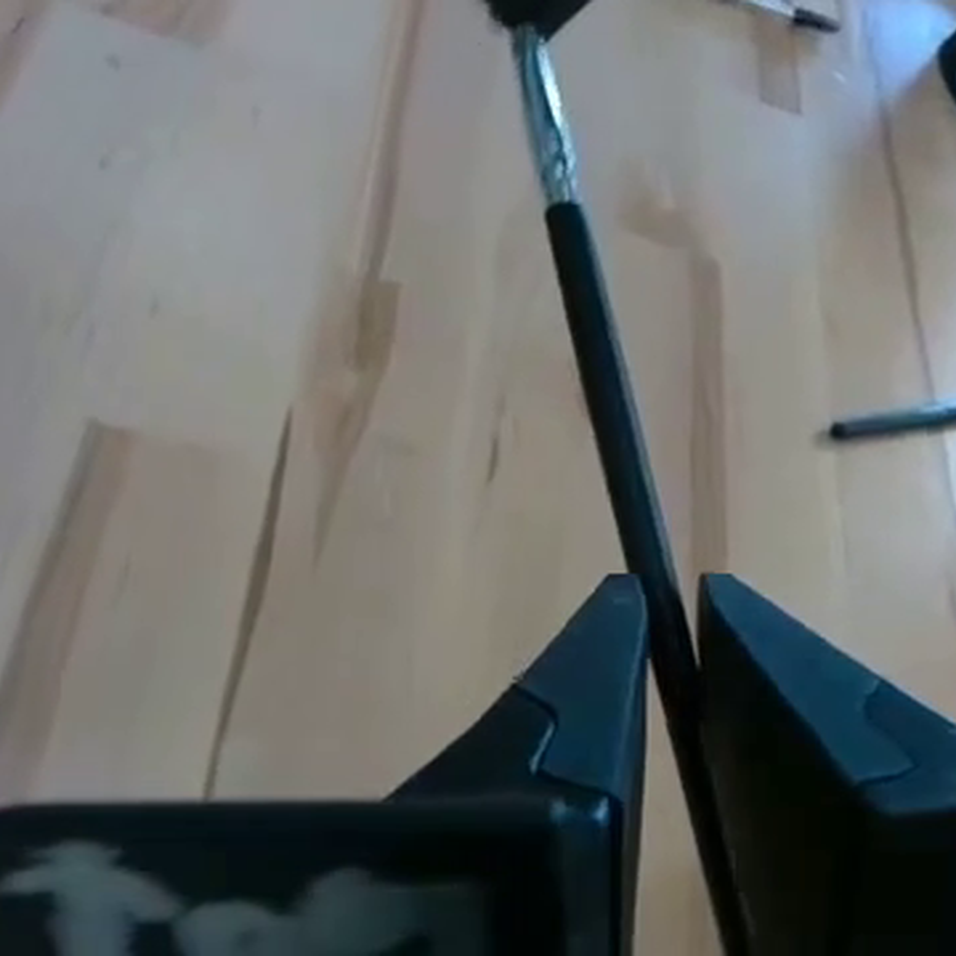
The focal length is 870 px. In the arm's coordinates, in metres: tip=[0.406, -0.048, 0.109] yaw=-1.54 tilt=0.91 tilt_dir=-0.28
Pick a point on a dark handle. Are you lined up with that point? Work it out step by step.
Dark handle: pixel (609, 436)
Going straight down, the gripper lands at: (462, 769)
Offset right in the picture ~ -0.012 m, after correcting for the viewing angle (in raw pixels, the point is right of the landing spot)
Offset up in the picture ~ 0.022 m
Picture right, in the arm's axes = (cos(yaw), sin(yaw)) = (cos(-1.54), sin(-1.54)) = (0.031, -1.000)
Picture up, in the arm's axes = (-sin(yaw), cos(yaw)) = (1.000, 0.031)
Move = offset right * picture right + offset up * picture up = -0.012 * (0.031, -1.000) + 0.022 * (1.000, 0.031) = (0.022, 0.013) m
Target = tip + move = (0.406, -0.048) + (0.022, 0.013) = (0.428, -0.035) m
Distance to move = sqrt(0.022**2 + 0.013**2) = 0.026 m
Lined up (within 0.02 m)? 0.026 >= 0.02, so no
